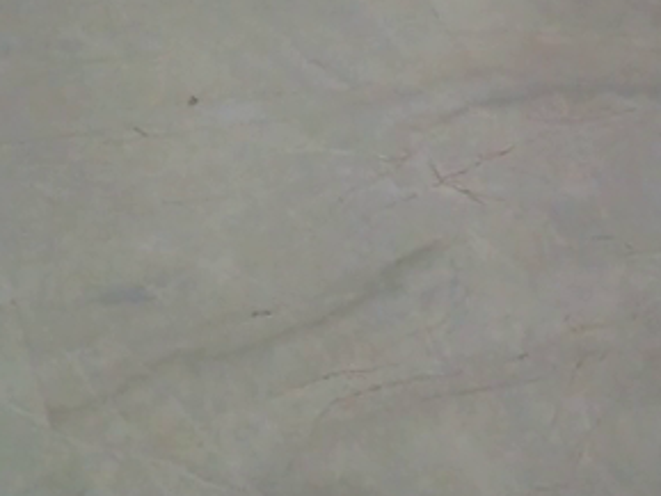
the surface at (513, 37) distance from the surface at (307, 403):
6 inches
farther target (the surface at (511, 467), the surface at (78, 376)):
The surface at (78, 376)
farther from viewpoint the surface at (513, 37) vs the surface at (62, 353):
The surface at (513, 37)
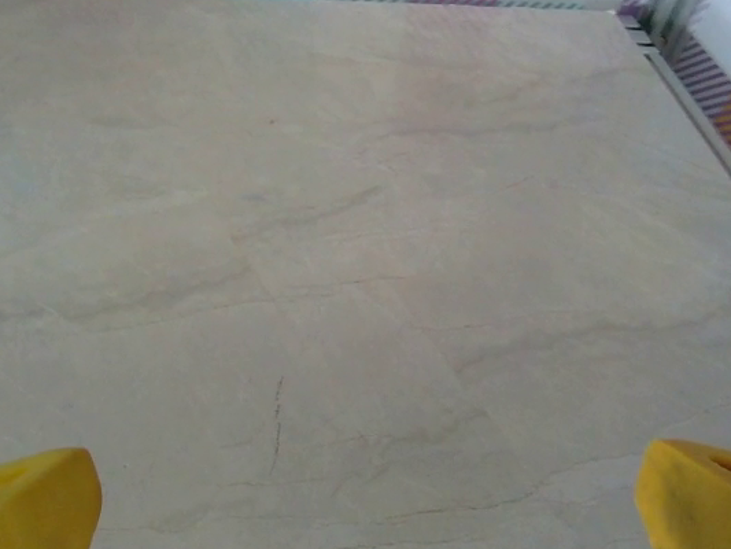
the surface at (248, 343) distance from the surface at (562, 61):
14 inches
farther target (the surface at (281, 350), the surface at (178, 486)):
The surface at (281, 350)
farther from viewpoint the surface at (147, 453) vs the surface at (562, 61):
The surface at (562, 61)
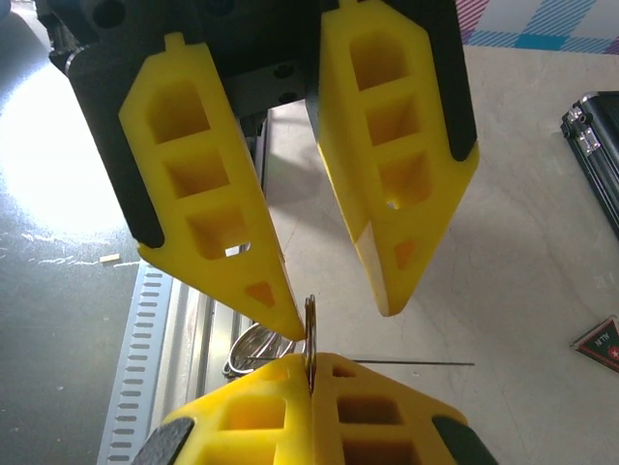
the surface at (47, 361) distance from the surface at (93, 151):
10 inches
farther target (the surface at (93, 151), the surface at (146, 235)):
The surface at (93, 151)
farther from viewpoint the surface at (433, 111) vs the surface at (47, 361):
The surface at (47, 361)
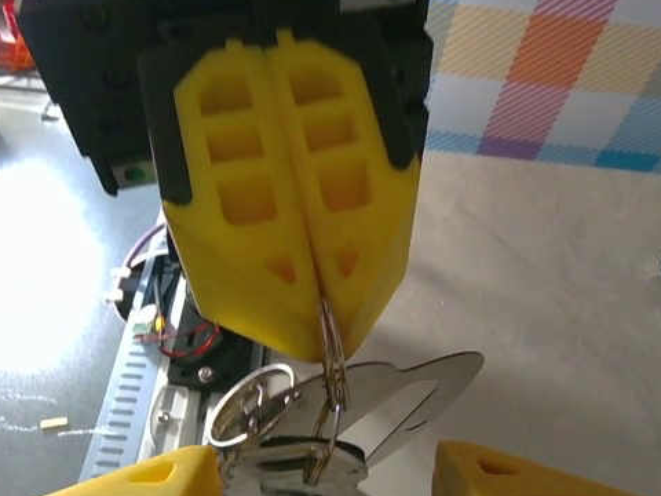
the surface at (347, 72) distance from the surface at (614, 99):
28 inches
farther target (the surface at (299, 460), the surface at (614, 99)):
The surface at (614, 99)
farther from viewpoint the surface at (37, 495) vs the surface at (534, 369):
The surface at (534, 369)
